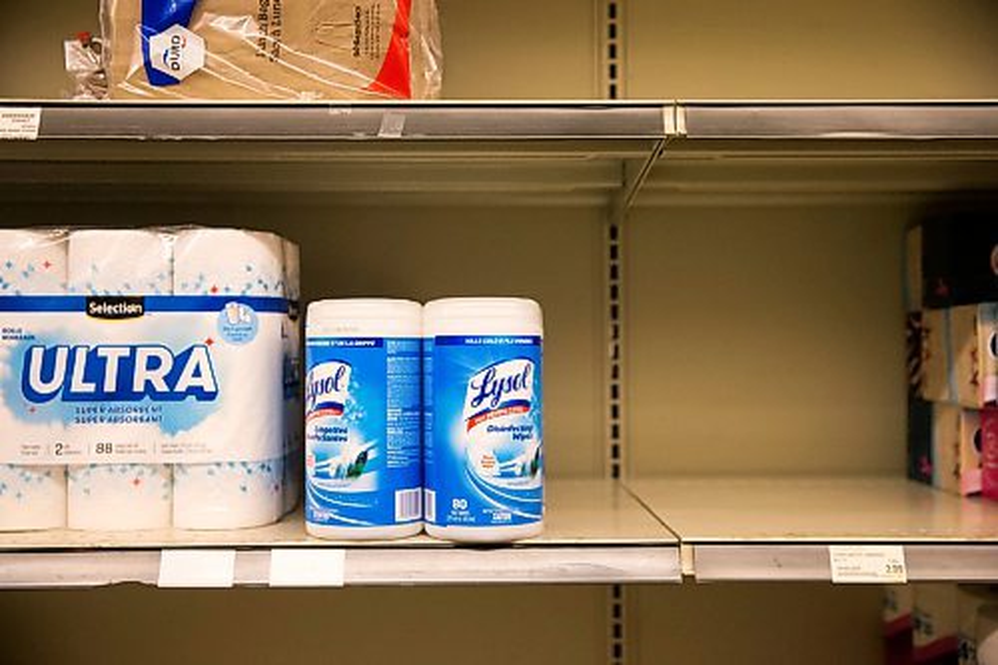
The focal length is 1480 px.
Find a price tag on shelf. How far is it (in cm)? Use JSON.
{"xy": [869, 564], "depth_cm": 127.9}
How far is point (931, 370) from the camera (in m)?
1.587
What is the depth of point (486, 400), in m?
1.257
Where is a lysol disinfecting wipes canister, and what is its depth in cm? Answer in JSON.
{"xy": [484, 418], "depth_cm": 125.8}
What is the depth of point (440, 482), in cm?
127.5
